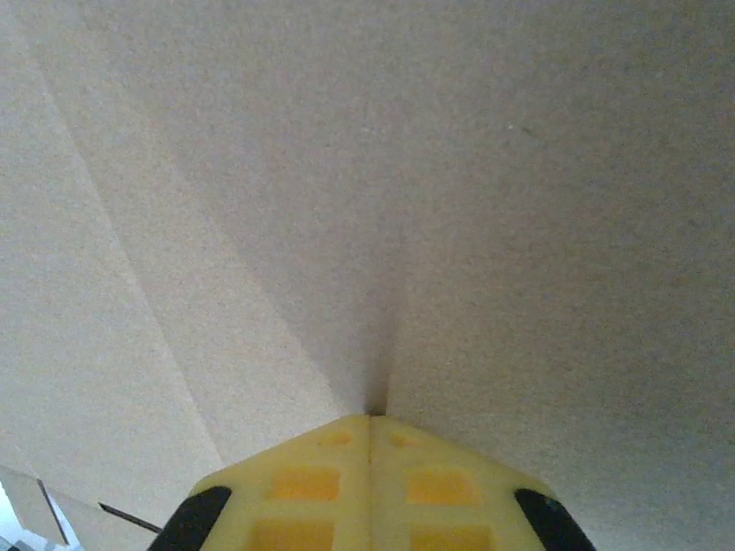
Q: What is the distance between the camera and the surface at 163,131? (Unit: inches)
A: Maybe 3 inches.
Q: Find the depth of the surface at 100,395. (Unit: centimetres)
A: 16 centimetres, roughly.
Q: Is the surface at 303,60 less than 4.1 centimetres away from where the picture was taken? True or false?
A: false
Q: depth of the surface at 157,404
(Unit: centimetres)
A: Roughly 14 centimetres.
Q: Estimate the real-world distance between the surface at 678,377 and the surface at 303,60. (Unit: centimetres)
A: That's roughly 7 centimetres.
